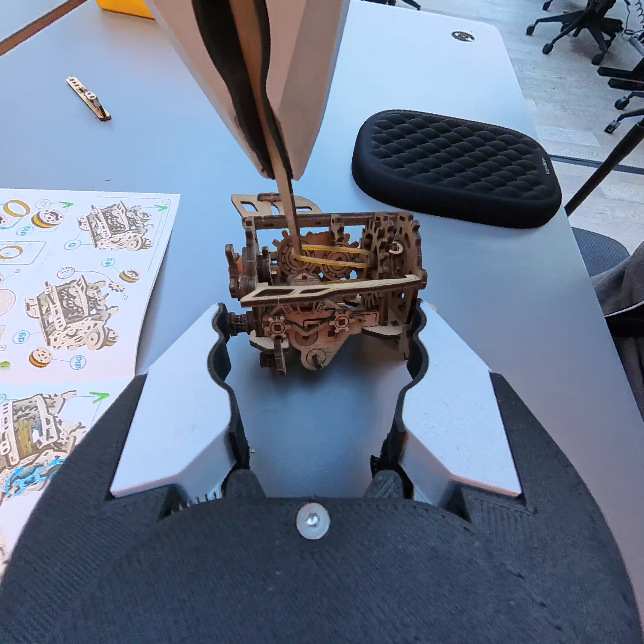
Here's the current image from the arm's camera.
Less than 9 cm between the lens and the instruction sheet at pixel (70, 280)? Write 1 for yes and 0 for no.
0
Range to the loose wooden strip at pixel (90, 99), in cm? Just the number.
25
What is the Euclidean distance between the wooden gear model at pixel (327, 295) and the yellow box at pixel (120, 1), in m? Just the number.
0.53
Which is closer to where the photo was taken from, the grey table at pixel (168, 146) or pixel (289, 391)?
pixel (289, 391)
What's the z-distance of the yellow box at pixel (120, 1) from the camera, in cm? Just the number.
36
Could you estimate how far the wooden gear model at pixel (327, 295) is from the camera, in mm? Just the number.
108
